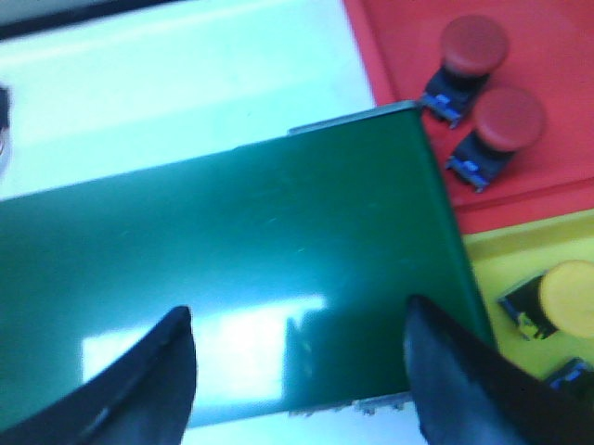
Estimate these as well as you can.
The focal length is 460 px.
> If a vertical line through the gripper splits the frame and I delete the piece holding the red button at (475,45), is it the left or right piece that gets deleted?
Right.
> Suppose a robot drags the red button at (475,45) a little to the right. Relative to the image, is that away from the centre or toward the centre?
Away from the centre.
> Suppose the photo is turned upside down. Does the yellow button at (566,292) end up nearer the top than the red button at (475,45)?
Yes.
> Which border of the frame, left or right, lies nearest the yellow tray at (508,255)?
Right.
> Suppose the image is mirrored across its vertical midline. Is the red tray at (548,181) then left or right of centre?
Left.
